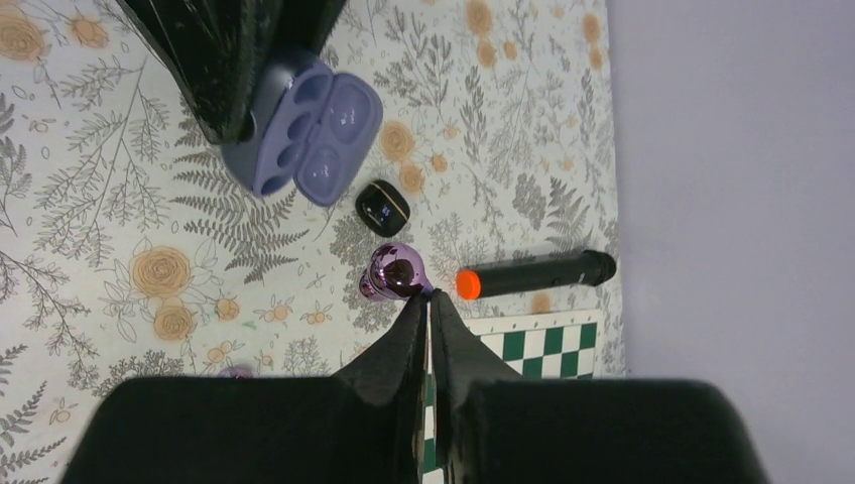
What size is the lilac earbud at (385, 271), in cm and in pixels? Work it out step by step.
Physical size ≈ 2.0 cm
Endpoints: (364, 272), (424, 270)
Apparent size = √((424 − 364)² + (272 − 270)²) = 60 px
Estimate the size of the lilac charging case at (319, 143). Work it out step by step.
Physical size ≈ 4.8 cm
Endpoints: (251, 106), (360, 165)
Apparent size = √((360 − 251)² + (165 − 106)²) = 124 px
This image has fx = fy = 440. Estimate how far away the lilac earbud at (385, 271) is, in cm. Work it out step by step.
Depth = focal length × physical size ÷ apparent size = 440 × 2.0 ÷ 60 = 14.7 cm
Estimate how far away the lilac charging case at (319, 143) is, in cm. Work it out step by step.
Depth = focal length × physical size ÷ apparent size = 440 × 4.8 ÷ 124 = 17.0 cm
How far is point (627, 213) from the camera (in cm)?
64.9
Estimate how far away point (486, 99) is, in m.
0.501
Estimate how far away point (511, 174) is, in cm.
52.9
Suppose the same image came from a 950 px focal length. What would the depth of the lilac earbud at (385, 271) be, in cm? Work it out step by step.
Depth = focal length × physical size ÷ apparent size = 950 × 2.0 ÷ 60 = 31.7 cm
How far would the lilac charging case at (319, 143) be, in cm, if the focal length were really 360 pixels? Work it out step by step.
Depth = focal length × physical size ÷ apparent size = 360 × 4.8 ÷ 124 = 13.9 cm
